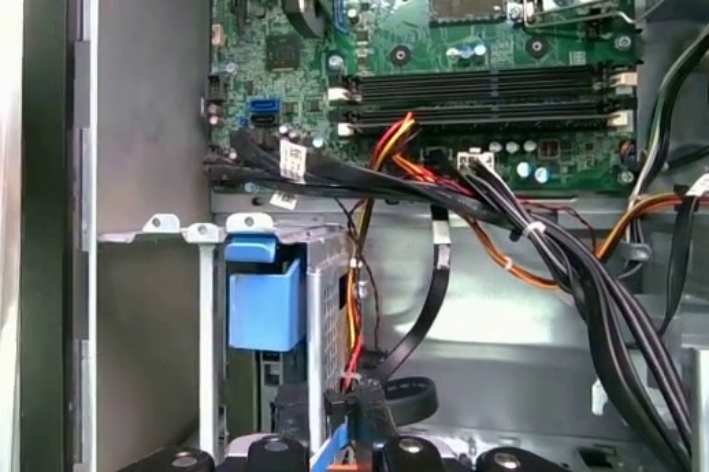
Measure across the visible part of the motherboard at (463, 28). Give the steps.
Physical size ≈ 24.0 cm
Edge pixels: (212, 28), (635, 28)
Size in the image = 635 - 212 = 423 px
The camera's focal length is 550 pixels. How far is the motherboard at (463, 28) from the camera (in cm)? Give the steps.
Distance from the camera = focal length · physical size / size in the image = 550 · 24.0 / 423 = 31.2 cm
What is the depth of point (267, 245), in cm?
18.6
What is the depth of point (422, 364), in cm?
32.6
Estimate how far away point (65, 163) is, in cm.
19.2
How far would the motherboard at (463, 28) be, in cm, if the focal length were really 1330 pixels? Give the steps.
Distance from the camera = focal length · physical size / size in the image = 1330 · 24.0 / 423 = 75.5 cm
